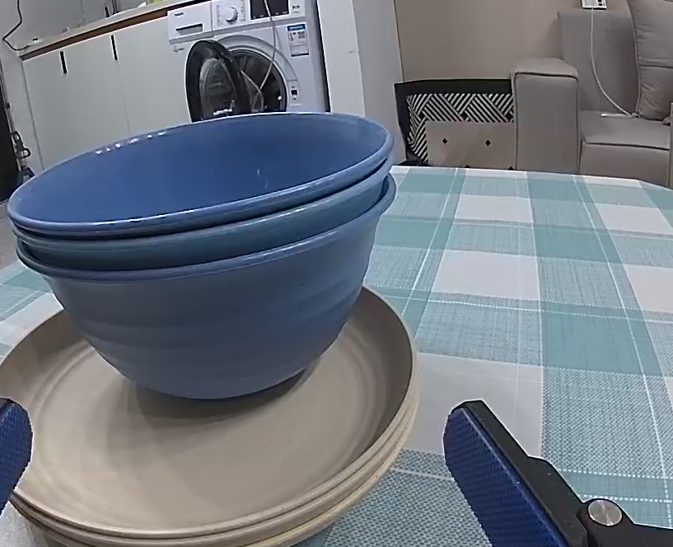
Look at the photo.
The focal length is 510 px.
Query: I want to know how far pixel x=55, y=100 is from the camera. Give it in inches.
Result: 90 inches
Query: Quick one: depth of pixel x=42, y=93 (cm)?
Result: 228 centimetres
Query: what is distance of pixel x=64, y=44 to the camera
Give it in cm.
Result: 209 centimetres
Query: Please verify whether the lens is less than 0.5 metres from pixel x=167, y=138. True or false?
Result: True
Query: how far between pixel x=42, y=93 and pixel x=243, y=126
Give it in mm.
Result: 2673 millimetres
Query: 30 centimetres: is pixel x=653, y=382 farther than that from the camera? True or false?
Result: False
